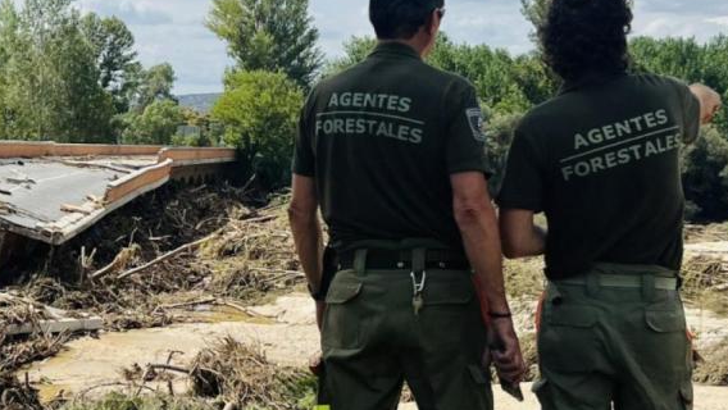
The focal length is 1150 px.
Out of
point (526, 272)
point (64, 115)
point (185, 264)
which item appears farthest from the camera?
point (64, 115)

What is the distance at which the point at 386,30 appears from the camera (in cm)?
433

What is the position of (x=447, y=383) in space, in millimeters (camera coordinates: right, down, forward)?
(294, 634, 4173)

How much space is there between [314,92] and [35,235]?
14.2 meters

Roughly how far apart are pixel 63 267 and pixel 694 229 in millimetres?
15532

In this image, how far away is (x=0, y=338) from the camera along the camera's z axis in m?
12.9

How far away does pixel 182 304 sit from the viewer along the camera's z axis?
60.9ft

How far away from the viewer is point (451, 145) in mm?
4140

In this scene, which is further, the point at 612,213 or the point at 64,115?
the point at 64,115

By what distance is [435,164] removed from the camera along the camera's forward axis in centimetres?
419

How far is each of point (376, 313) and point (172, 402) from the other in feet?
17.4

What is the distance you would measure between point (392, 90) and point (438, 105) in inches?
7.1

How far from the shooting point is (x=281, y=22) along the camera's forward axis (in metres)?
66.3

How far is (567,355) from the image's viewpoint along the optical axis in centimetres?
412

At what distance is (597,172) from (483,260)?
0.50 m

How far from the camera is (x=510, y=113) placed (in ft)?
139

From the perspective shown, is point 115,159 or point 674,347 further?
point 115,159

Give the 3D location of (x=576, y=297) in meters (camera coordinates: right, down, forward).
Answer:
(0.74, 0.32, 4.14)

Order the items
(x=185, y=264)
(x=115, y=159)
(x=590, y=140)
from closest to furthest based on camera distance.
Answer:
(x=590, y=140), (x=185, y=264), (x=115, y=159)

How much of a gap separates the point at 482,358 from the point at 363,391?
453mm

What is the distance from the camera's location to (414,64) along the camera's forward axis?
4250 mm

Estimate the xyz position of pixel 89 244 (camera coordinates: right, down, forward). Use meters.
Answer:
(-4.99, 0.72, 20.64)
